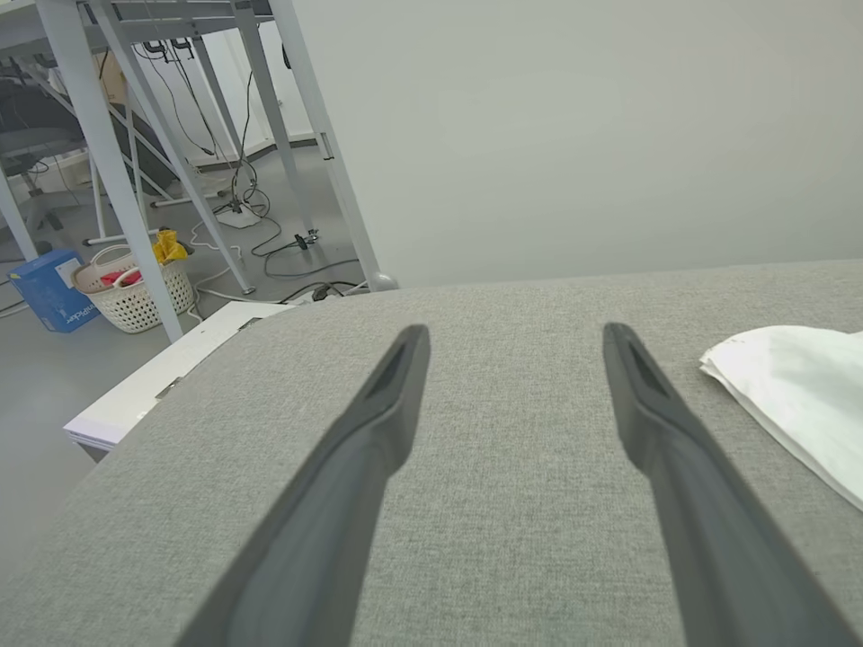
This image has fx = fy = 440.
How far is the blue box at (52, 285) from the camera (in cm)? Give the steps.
Physical size ≈ 21.4 cm
Edge pixels: (39, 257), (74, 329)
Apparent size = √((74 - 39)² + (329 - 257)²) = 80 px
Depth = focal length × physical size / apparent size = 440 × 21.4 / 80 = 117.7 cm
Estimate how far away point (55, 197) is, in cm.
206.0
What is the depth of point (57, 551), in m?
0.219
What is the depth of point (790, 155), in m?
0.475
